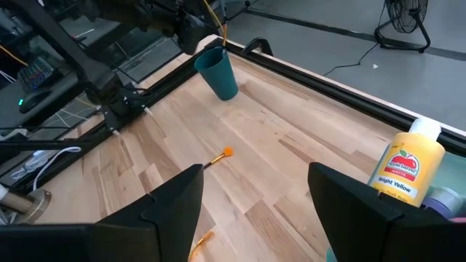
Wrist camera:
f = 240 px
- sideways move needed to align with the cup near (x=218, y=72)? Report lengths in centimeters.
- Left: 5.5cm.
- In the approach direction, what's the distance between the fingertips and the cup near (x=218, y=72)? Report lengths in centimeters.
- 43.7cm.
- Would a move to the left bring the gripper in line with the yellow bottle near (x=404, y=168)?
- No.
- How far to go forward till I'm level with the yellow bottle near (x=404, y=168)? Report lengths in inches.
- 4.8in.
